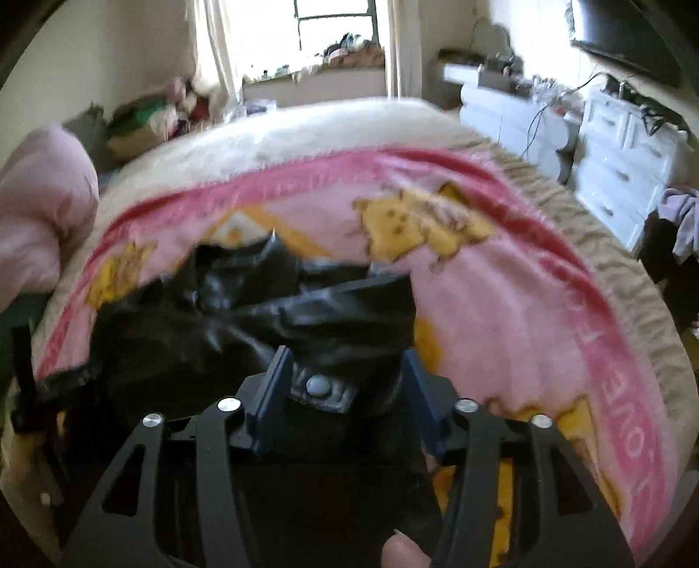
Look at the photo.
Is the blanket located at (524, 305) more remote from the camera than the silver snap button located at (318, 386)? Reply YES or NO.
YES
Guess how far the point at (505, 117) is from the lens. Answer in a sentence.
The camera depth at the point at (505, 117) is 121.2 centimetres.
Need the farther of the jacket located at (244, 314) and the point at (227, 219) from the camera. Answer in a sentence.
Between the point at (227, 219) and the jacket located at (244, 314), the one that lies farther from the camera is the point at (227, 219).
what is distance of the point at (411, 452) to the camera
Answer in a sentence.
The point at (411, 452) appears at a camera distance of 16.0 centimetres.
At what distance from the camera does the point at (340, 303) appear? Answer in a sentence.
Measured from the camera, the point at (340, 303) is 23.5 centimetres away.
